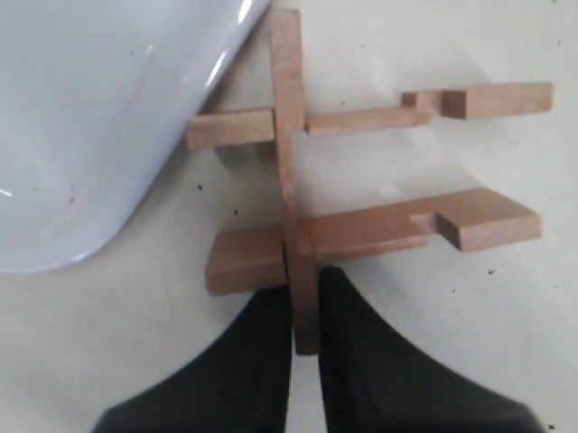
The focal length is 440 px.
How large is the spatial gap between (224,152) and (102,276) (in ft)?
0.158

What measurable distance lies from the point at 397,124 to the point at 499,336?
0.076 m

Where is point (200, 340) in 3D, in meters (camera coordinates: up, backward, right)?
(-0.041, -0.128, -0.025)

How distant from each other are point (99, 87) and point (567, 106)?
0.393ft

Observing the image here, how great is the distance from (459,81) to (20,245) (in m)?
0.118

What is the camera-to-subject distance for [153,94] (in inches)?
4.29

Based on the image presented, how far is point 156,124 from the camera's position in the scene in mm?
108

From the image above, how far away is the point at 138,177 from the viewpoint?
0.110m

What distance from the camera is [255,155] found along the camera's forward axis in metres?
0.117

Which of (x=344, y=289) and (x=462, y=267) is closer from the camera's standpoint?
(x=344, y=289)

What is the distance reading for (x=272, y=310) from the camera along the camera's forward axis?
93 mm

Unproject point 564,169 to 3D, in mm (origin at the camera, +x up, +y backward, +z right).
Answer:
(8, -121, 75)

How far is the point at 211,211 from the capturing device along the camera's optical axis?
0.392 ft

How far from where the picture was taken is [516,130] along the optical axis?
0.389 feet

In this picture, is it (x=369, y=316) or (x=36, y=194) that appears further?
(x=36, y=194)

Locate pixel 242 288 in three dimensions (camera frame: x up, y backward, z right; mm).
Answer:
(-20, -98, -10)

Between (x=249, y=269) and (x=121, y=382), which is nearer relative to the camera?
(x=249, y=269)

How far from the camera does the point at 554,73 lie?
4.55 inches

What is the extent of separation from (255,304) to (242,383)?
3.2 centimetres

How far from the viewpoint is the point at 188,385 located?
2.53 inches

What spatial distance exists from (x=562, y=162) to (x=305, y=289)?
79 millimetres
